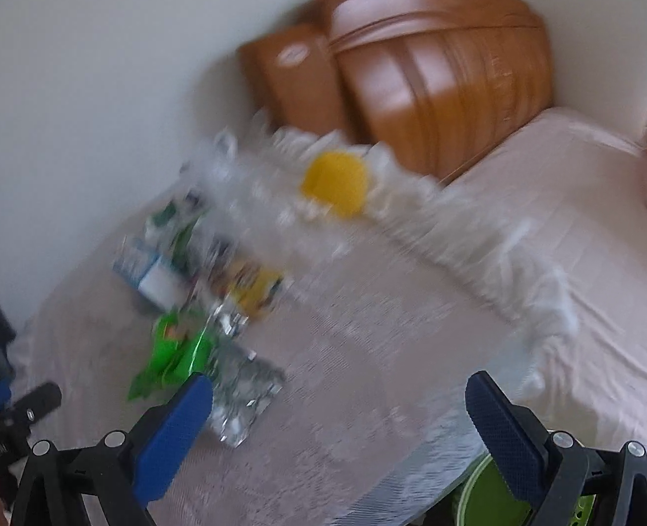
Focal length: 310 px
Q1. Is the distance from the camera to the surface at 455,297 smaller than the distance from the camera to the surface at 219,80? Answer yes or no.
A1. Yes

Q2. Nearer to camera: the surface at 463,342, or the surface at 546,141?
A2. The surface at 463,342

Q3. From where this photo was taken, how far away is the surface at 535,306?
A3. 21.3 centimetres

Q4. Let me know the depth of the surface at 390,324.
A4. 24.7 centimetres

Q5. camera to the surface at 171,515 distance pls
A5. 17.1 centimetres

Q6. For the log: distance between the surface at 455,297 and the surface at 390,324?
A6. 6.2 centimetres

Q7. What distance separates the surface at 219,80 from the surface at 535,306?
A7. 61.4 centimetres

